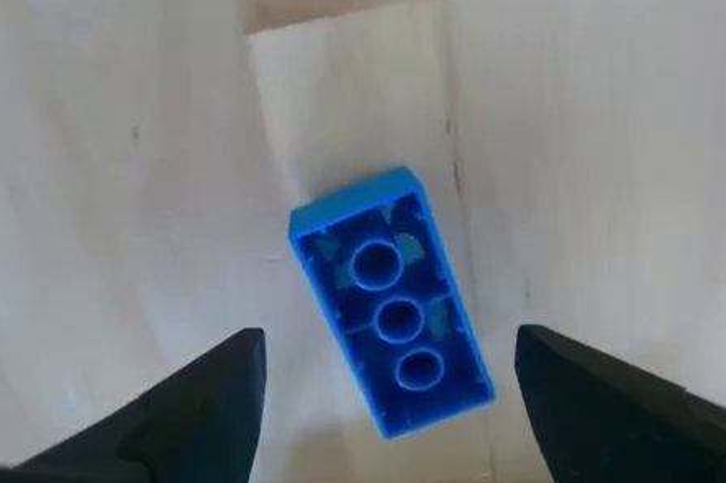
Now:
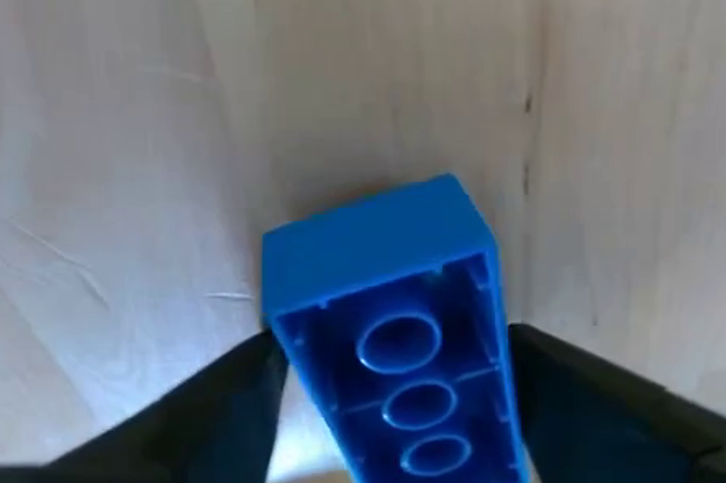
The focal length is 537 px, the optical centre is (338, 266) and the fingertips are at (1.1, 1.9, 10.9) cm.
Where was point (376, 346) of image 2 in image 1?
[362, 270]
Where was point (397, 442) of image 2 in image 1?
[388, 356]
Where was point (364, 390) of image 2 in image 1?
[359, 315]
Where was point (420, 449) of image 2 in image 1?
[406, 362]
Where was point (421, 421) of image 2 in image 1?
[403, 336]
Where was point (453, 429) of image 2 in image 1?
[427, 344]
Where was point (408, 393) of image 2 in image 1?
[389, 309]
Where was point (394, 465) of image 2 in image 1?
[389, 379]
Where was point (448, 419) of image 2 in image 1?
[421, 333]
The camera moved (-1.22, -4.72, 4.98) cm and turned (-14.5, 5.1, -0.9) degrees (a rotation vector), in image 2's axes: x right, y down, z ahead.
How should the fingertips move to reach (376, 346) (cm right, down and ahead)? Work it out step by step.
Same point in image 1: (362, 270)
Lens distortion: small
Corrected for the turn = (362, 270) rotated by (14.5, -5.1, 0.9) degrees = (315, 131)
Shift in y = 131 − 346 = -215 px
Pixels from centre = 131 − 266 = -135 px
Depth = (focal length × move down − pixels from centre × move ahead) ÷ shift = (537 × (-4.72) − (-135) × 4.98) ÷ (-215) = (-2534.64 − (-672.3)) ÷ (-215) = -1862.34 ÷ (-215) = 8.7 cm
Right of the camera = (x − centre x) × depth ÷ focal length = (376 − 338) × 8.7 ÷ 537 = 0.6 cm
Down from the camera = (y − centre y) × depth ÷ focal length = (346 − 266) × 8.7 ÷ 537 = 1.3 cm
Offset = (right, down, depth) − fingertips = (0.6, 1.3, 8.7) − (1.1, 1.9, 10.9) = (-0.5, -0.6, -2.2) cm
Between the fingers? maybe
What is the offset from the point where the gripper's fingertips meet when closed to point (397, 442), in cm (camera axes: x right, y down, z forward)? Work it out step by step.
Same point in image 1: (388, 356)
Lens distortion: small
Corrected for the turn = (388, 356) rotated by (14.5, -5.1, 0.9) degrees = (339, 219)
Shift in y = 219 − 442 = -223 px
Pixels from centre = 219 − 266 = -47 px
Depth = (focal length × move down − pixels from centre × move ahead) ÷ shift = (537 × (-4.72) − (-47) × 4.98) ÷ (-223) = (-2534.64 − (-234.06)) ÷ (-223) = -2300.58 ÷ (-223) = 10.3 cm
Right of the camera = (x − centre x) × depth ÷ focal length = (397 − 338) × 10.3 ÷ 537 = 1.1 cm
Down from the camera = (y − centre y) × depth ÷ focal length = (442 − 266) × 10.3 ÷ 537 = 3.4 cm
Offset = (right, down, depth) − fingertips = (1.1, 3.4, 10.3) − (1.1, 1.9, 10.9) = (0.0, 1.5, -0.6) cm
Between the fingers? maybe
